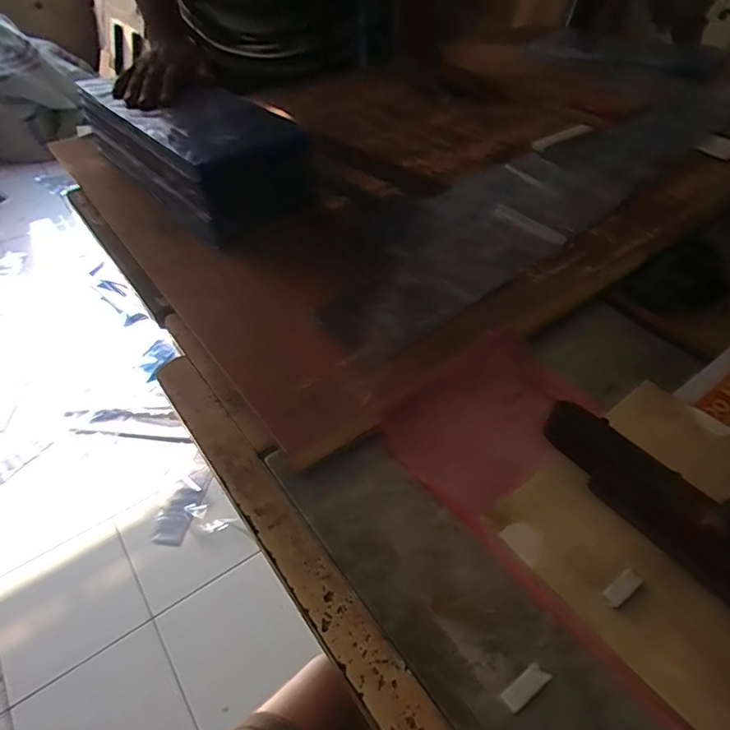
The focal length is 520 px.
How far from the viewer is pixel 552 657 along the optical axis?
327 millimetres

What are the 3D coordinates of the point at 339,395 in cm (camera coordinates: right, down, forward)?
(-2.2, 2.7, 45.9)

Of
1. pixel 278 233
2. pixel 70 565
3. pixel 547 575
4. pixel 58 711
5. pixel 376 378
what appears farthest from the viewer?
pixel 70 565

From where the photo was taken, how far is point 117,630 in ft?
3.88

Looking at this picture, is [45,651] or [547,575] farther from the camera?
[45,651]

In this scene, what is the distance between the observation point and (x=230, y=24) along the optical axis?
1.03 meters

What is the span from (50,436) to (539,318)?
5.001 ft

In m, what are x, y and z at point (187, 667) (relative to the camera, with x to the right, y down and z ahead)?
(-0.392, 0.670, 1.149)

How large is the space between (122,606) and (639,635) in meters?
1.22

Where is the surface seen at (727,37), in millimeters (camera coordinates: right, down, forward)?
(980, -886, 1406)

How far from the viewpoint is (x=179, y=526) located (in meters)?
1.35

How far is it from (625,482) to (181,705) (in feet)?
3.69

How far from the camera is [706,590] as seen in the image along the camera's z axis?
351 millimetres

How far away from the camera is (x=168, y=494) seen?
140.0 cm

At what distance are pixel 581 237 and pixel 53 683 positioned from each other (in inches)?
53.20

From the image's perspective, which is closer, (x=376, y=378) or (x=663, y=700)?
(x=663, y=700)

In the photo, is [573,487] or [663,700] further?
[573,487]

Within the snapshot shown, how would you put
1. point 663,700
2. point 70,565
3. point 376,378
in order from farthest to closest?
point 70,565, point 376,378, point 663,700

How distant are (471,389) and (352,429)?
4.35 inches

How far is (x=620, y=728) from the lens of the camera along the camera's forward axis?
30.1 cm

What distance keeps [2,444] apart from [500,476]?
167.5 centimetres

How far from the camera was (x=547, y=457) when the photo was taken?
41.8 centimetres

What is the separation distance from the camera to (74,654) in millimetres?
1150
